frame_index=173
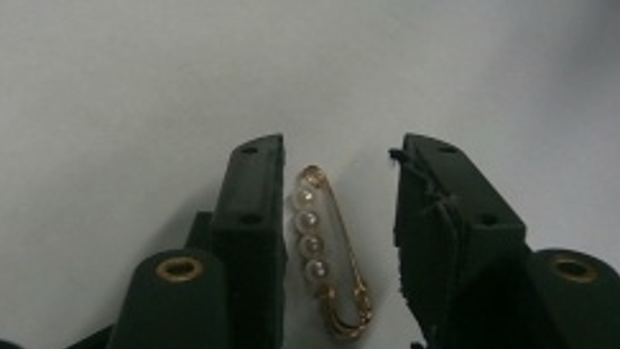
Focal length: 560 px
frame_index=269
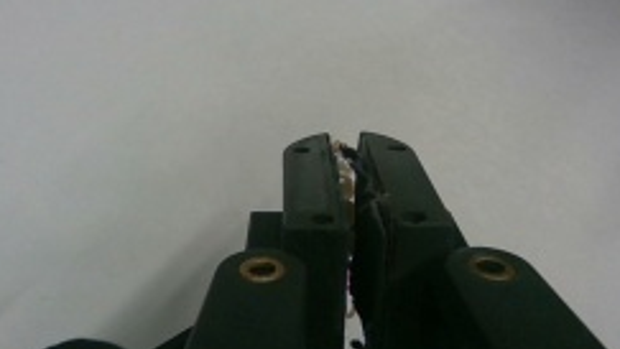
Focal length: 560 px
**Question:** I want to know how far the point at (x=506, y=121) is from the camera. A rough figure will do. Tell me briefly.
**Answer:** Roughly 8 in from the viewpoint.

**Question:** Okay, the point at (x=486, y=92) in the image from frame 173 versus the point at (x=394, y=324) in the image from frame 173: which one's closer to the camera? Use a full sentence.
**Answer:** That would be the point at (x=394, y=324) in the image from frame 173.

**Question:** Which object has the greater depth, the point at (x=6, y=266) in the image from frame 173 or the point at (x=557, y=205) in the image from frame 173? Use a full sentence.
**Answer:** The farther one is the point at (x=557, y=205) in the image from frame 173.

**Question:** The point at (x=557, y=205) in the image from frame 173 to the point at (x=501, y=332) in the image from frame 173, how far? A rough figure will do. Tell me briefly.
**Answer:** They're about 3 in apart.

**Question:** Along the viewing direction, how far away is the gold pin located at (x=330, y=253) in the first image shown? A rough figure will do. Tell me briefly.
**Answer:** Depth: 5 in.

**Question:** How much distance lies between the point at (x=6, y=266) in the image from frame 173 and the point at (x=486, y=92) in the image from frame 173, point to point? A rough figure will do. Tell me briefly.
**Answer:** Looks like 5 in.

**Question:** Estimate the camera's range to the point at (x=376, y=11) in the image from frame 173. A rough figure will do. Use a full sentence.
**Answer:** The camera is 6 in from the point at (x=376, y=11) in the image from frame 173.

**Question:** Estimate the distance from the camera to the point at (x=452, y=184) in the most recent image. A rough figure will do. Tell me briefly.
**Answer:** 7 in.

